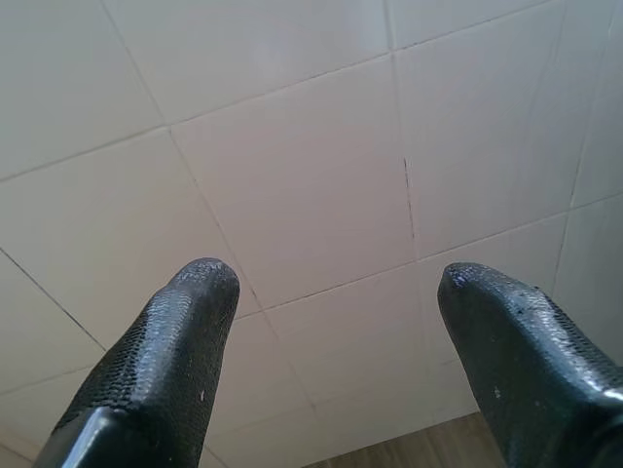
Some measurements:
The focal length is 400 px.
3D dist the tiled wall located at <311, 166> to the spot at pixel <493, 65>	0.181 m
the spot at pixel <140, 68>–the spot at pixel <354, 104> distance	0.171 m
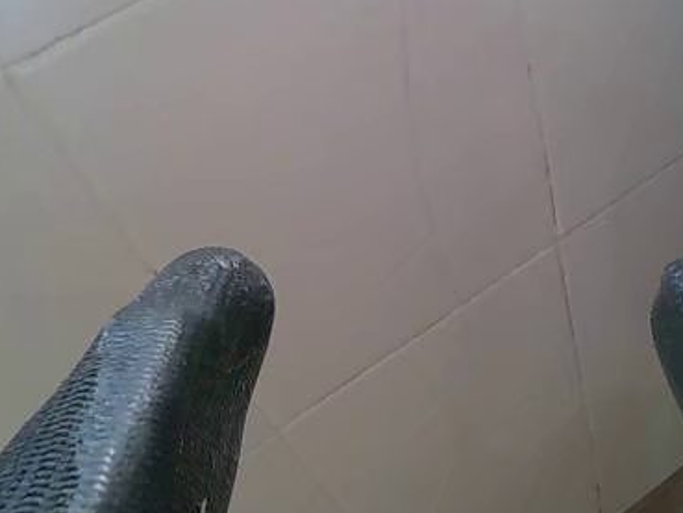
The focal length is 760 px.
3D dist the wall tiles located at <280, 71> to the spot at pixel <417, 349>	0.215 m
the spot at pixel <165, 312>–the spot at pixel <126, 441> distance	0.019 m
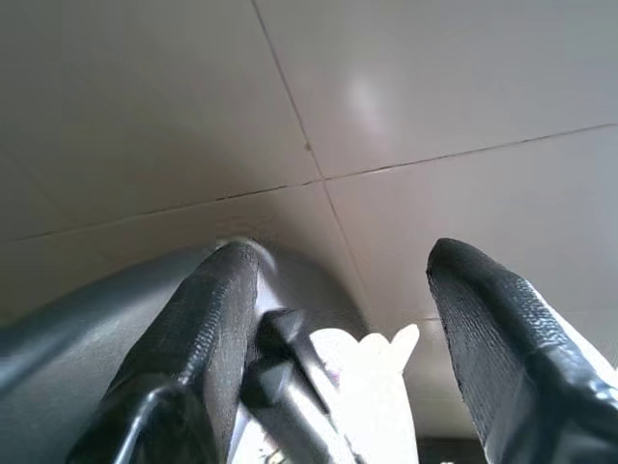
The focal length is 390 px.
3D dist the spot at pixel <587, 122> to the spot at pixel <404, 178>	0.124 m
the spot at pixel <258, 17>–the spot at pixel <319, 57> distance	0.043 m
